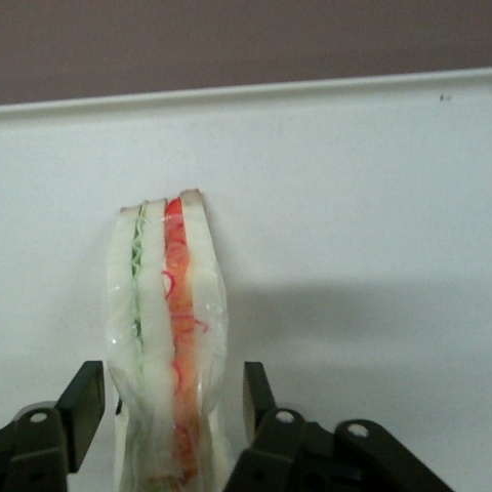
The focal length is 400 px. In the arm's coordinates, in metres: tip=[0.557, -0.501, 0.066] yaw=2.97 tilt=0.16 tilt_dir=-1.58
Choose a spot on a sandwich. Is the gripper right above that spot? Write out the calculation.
Sandwich: at (166, 328)
Where the gripper would land: (175, 378)
Gap right in the image ~ -0.003 m
Gap up in the image ~ 0.021 m
Image right, in the arm's axes = (cos(yaw), sin(yaw)) = (cos(2.97), sin(2.97)) = (-0.985, 0.171)
Image up, in the arm's axes = (-sin(yaw), cos(yaw)) = (-0.171, -0.985)
Move = gap right * image right + gap up * image up = -0.003 * (-0.985, 0.171) + 0.021 * (-0.171, -0.985) = (-0.001, -0.021) m
Target = tip + move = (0.557, -0.501) + (-0.001, -0.021) = (0.556, -0.522) m
Distance to move = sqrt((-0.001)**2 + (-0.021)**2) = 0.021 m
Lined up (within 0.02 m)? 0.021 >= 0.02, so no
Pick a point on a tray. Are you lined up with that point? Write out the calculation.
Tray: at (366, 205)
Where the gripper would land: (175, 378)
Gap right in the image ~ 0.101 m
Gap up in the image ~ 0.076 m
Image right, in the arm's axes = (cos(yaw), sin(yaw)) = (cos(2.97), sin(2.97)) = (-0.985, 0.171)
Image up, in the arm's axes = (-sin(yaw), cos(yaw)) = (-0.171, -0.985)
Move = gap right * image right + gap up * image up = 0.101 * (-0.985, 0.171) + 0.076 * (-0.171, -0.985) = (-0.112, -0.058) m
Target = tip + move = (0.557, -0.501) + (-0.112, -0.058) = (0.445, -0.559) m
Distance to move = sqrt((-0.112)**2 + (-0.058)**2) = 0.126 m
Lined up (within 0.02 m)? 0.126 >= 0.02, so no
